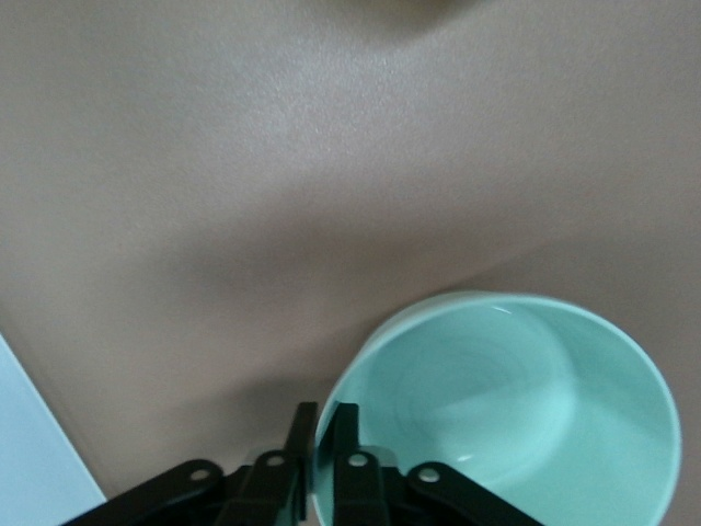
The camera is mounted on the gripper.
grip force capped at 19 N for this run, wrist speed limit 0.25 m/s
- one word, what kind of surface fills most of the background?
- Tabletop
- Where along the depth axis is the spot at [309, 273], counting from the camera in inches?
- Around 6.5in
- Is the pale green bowl @ [504, 407] farther from the camera than the spot at [517, 299], or is it the other way around?
- The pale green bowl @ [504, 407]
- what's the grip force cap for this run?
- 19 N
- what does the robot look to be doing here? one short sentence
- The gripper is grasping a mint-green cup by its rim.
- Estimate the distance between the camera and the spot at [67, 372]. I need it in inches.
- Around 6.9in
- depth from camera for the spot at [161, 217]
I need it in inches.
- Around 6.3in
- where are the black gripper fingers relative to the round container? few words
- on either side of its rim
